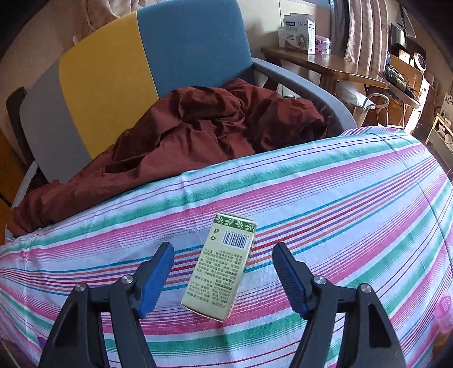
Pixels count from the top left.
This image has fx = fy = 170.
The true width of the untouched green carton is 3.1 cm.
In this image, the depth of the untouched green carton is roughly 10.4 cm.
